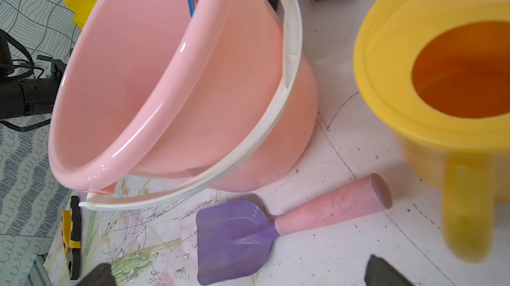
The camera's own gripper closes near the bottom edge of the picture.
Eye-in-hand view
the bucket at pixel [187, 98] vert. offset from the gripper axis, wrist cam = Up 4.1 cm.
the bucket at pixel [187, 98] left/right of gripper = Left.
the bucket at pixel [187, 98] depth value = 12.9 cm.
